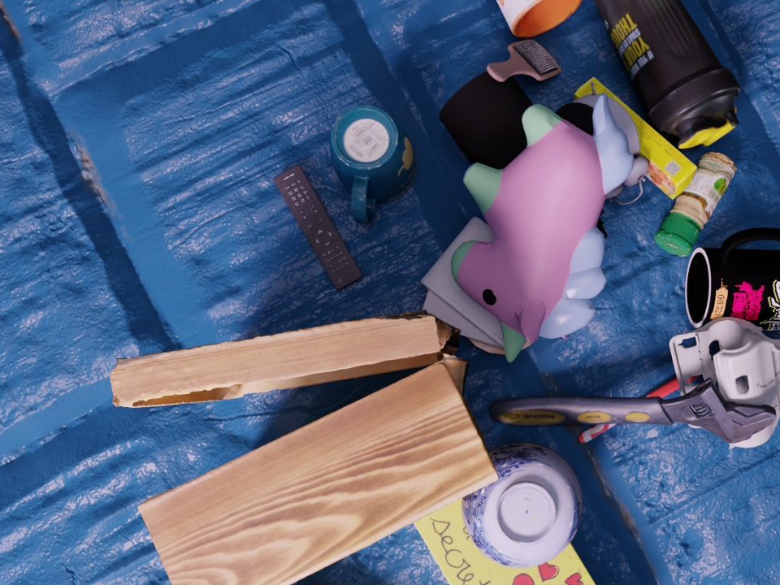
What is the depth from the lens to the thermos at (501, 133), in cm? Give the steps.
Edge pixels: (464, 155), (591, 107)
Real size parallel to the image plane ≈ 13.7 cm
Size in the image = √((591 - 464)² + (155 - 107)²) = 136 px
Focal length ≈ 750 px
Distance = focal length · real size / size in the image = 750 · 13.7 / 136 = 75.6 cm
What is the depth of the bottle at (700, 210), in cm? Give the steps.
Edge pixels: (723, 153), (668, 252)
Real size parallel to the image plane ≈ 11.9 cm
Size in the image = √((723 - 668)² + (252 - 153)²) = 113 px
Distance = focal length · real size / size in the image = 750 · 11.9 / 113 = 79.0 cm
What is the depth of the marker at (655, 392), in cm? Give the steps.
Edge pixels: (579, 442), (692, 376)
Real size parallel to the image plane ≈ 13.5 cm
Size in the image = √((692 - 579)² + (442 - 376)²) = 131 px
Distance = focal length · real size / size in the image = 750 · 13.5 / 131 = 77.3 cm
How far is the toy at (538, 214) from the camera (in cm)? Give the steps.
Edge pixels: (602, 97), (509, 361)
Real size parallel to the image plane ≈ 24.9 cm
Size in the image = √((602 - 509)² + (361 - 97)²) = 280 px
Distance = focal length · real size / size in the image = 750 · 24.9 / 280 = 66.7 cm
